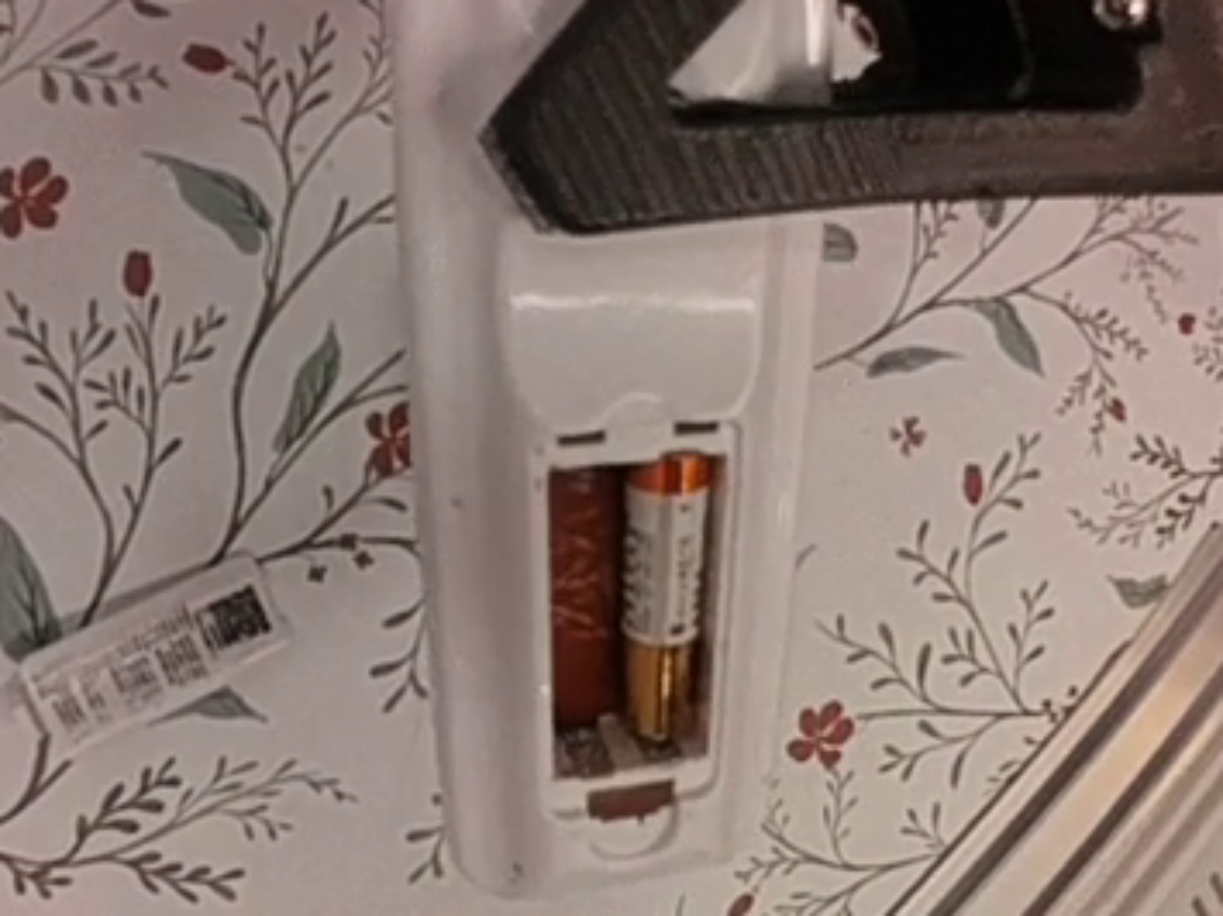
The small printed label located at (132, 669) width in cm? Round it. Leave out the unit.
2
